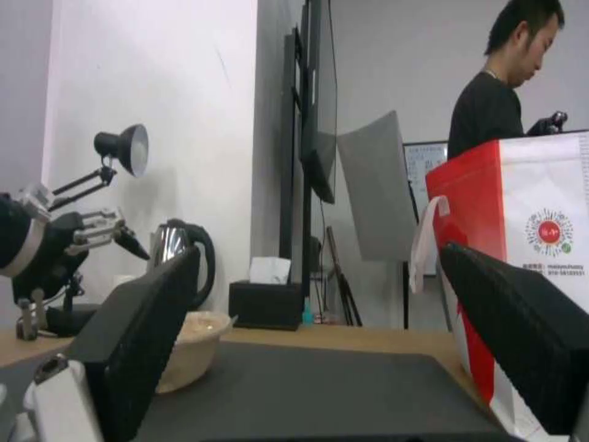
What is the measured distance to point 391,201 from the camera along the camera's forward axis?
5.718ft

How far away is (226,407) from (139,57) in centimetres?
104.3

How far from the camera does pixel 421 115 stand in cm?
288.0

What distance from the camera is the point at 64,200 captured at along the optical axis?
860 mm

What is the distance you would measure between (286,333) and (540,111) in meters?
3.02

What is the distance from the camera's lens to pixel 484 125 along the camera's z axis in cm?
104.0

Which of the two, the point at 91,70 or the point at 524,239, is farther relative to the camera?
the point at 91,70

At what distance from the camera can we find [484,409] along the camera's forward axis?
0.42 meters

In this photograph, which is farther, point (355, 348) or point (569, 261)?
point (355, 348)

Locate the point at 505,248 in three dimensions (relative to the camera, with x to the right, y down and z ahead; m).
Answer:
(0.255, 0.025, 0.371)

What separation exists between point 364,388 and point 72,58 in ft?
4.40

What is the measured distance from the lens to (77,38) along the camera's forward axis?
113.6 centimetres

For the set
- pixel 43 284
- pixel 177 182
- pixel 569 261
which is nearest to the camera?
pixel 569 261

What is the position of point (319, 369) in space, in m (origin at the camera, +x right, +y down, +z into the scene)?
(0.040, 0.205, 0.560)

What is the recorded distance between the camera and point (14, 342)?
65.0 cm

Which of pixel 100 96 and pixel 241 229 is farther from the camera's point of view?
pixel 100 96

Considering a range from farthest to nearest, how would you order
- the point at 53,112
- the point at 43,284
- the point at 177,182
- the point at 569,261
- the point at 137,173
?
1. the point at 53,112
2. the point at 177,182
3. the point at 137,173
4. the point at 43,284
5. the point at 569,261

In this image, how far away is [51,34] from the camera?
1.15 meters

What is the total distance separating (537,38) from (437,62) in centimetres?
194.1

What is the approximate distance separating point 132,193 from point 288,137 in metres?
0.57

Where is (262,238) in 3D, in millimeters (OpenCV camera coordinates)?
(-126, 45, 1068)

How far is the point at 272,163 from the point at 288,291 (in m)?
0.45

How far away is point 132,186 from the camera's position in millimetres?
1067
